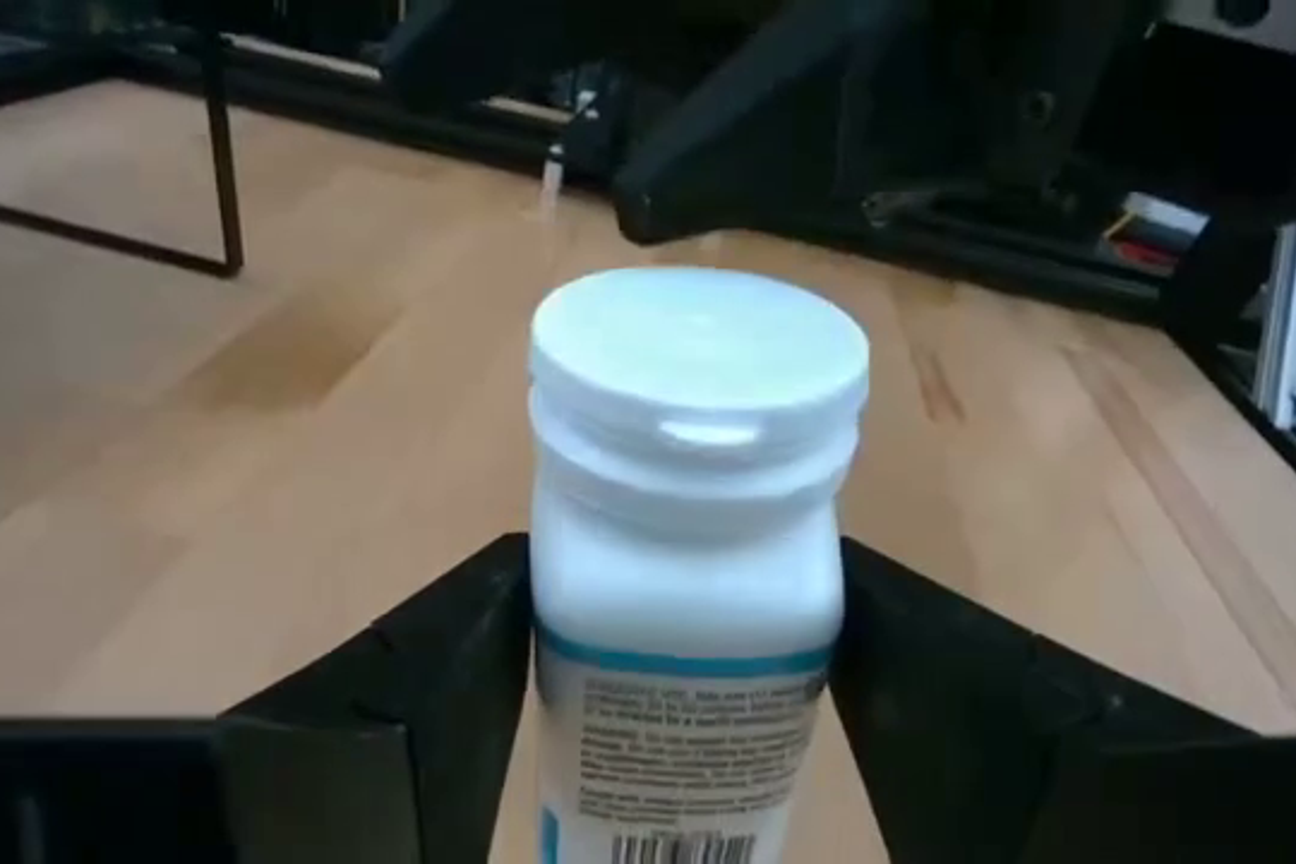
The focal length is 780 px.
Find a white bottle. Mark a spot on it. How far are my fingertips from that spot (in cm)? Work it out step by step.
Where the fingertips would meet: pixel (679, 575), depth ≈ 11.0 cm
White bottle: pixel (690, 529), depth ≈ 8.0 cm
Forward = object depth - fingertip depth = 8.0 - 11.0 = -3.0 cm
Right of the fingertips ≈ -0.2 cm
Down from the fingertips ≈ -1.0 cm
Straight-line distance = √(forward² + right² + down²) = √((-3.0)² + (-0.2)² + (-1.0)²) = 3.2 cm
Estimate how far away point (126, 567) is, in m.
0.203
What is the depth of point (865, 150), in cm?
12.1
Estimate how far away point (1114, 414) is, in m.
0.379
